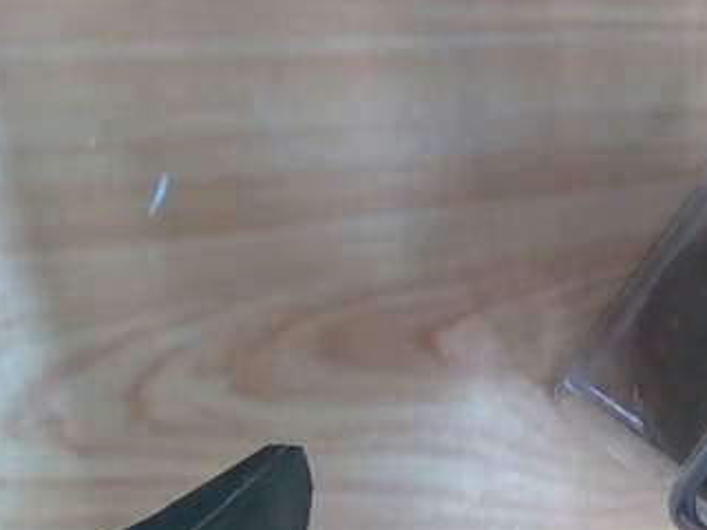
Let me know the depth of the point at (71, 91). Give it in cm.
17.3 centimeters
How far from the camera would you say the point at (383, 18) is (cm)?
18.1 centimeters
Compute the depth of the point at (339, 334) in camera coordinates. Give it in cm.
18.8 centimeters
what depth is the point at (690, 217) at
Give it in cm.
19.8 centimeters
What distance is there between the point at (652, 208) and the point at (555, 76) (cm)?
3.5 centimeters
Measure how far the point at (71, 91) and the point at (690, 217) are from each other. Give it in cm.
12.2 centimeters
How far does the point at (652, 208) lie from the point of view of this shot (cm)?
19.6 centimeters
